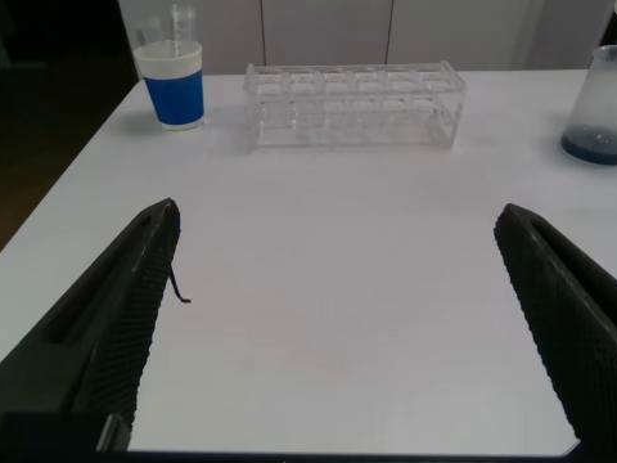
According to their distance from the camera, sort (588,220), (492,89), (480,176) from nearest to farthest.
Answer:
(588,220), (480,176), (492,89)

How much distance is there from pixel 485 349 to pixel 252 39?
1252 mm

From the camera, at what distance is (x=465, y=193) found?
417mm

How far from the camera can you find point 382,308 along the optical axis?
0.310 m

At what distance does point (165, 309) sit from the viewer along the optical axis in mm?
309

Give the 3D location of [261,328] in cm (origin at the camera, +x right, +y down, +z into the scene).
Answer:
(-3.4, 6.9, 29.6)

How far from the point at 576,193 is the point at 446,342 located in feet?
0.799

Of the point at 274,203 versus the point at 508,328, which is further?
the point at 274,203

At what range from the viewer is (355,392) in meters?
0.261

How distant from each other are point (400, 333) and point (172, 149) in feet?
1.111

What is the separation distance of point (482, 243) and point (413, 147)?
0.166 meters

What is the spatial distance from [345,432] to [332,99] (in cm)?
33.6

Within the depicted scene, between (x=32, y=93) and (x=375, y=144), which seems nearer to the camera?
(x=375, y=144)

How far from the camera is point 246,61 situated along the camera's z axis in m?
1.326

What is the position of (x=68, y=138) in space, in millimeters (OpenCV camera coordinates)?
(-1216, -473, 2062)

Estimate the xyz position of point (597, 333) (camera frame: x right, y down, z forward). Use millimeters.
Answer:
(54, 19, 79)

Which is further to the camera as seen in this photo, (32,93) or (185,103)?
(32,93)

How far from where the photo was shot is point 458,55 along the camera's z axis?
1191 millimetres

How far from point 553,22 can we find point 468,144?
40.20 inches

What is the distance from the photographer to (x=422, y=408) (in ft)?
0.833

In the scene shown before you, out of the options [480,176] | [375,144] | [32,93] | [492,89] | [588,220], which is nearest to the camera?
[588,220]

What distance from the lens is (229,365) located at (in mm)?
274

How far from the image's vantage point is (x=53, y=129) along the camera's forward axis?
213.3 centimetres
